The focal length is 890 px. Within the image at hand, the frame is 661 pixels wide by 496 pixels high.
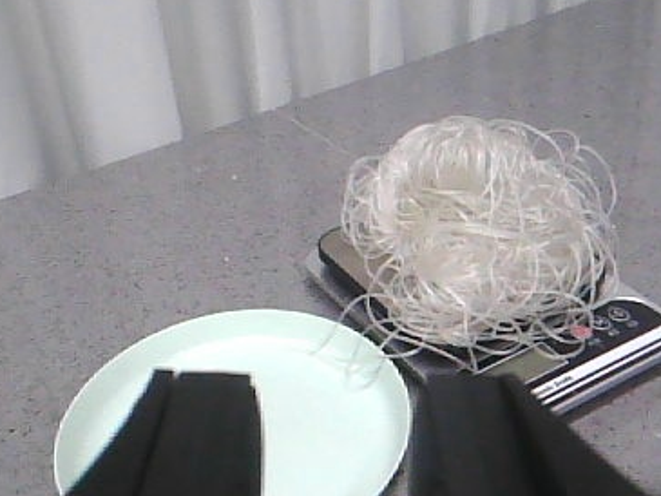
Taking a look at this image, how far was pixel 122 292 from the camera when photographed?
610 millimetres

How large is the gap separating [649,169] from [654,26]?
1.098ft

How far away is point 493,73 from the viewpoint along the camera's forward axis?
35.21 inches

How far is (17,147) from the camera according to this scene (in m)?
0.740

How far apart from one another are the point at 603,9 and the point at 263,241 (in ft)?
1.923

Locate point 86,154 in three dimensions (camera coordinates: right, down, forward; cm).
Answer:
(-22.1, -8.4, 80.3)

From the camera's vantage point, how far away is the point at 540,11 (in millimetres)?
1040

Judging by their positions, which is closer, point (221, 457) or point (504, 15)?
point (221, 457)

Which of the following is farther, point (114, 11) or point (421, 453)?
point (114, 11)

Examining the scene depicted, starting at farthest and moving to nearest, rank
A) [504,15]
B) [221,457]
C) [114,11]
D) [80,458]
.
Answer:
[504,15]
[114,11]
[80,458]
[221,457]

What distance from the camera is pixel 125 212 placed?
70.5 centimetres

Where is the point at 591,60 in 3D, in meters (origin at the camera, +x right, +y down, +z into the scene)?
(0.266, -0.191, 0.903)

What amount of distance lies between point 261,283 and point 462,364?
17.8 cm

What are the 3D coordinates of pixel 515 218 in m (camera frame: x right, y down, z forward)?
(0.101, -0.016, 0.485)

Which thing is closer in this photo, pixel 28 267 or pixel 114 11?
pixel 28 267

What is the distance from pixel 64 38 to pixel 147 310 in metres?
0.290

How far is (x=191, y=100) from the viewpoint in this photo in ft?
2.738

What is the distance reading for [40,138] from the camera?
30.14 inches

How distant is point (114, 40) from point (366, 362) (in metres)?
0.400

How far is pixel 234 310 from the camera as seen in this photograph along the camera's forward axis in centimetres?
58.2

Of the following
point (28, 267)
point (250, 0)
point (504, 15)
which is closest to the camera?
point (28, 267)

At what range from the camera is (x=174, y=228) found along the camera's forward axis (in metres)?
0.678

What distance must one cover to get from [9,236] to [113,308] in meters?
0.148
